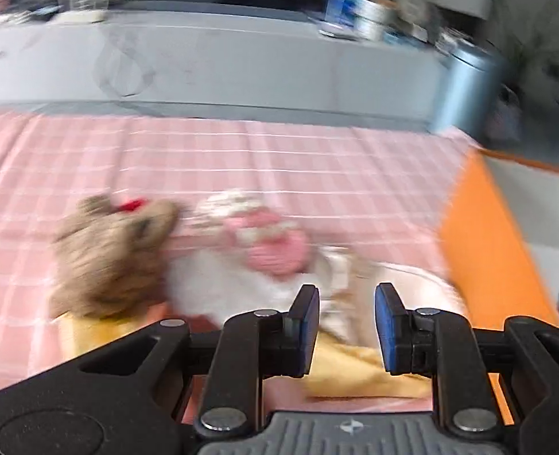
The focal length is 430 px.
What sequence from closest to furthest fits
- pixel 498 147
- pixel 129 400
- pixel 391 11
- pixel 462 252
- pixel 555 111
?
pixel 129 400
pixel 462 252
pixel 391 11
pixel 498 147
pixel 555 111

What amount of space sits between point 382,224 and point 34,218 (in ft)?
1.274

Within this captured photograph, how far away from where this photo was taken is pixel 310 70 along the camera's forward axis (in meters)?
1.556

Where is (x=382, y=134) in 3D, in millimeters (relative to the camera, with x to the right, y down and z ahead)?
(162, -147, 651)

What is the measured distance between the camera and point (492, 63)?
1.374 metres

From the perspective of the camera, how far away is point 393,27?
159.1cm

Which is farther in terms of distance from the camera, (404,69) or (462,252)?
(404,69)

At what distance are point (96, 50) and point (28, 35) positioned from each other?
29.9cm

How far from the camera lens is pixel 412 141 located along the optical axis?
0.652 m

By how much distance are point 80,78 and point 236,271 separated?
1435 millimetres

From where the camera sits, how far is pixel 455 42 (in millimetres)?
1574

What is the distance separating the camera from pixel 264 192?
19.42 inches

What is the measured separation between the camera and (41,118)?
22.42 inches

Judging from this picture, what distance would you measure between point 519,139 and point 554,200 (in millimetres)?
1636

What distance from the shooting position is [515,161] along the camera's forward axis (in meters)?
0.401

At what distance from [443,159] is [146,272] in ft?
1.604

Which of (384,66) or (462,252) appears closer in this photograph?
(462,252)

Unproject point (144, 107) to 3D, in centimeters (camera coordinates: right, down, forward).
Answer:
(-53.1, -44.5, 153.6)

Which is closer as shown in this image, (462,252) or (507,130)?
(462,252)

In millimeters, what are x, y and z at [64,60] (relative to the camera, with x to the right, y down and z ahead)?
(-840, -599, 1380)

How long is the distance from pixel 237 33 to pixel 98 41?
0.526 metres

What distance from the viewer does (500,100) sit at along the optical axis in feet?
5.260

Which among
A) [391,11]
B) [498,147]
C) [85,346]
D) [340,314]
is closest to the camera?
[85,346]
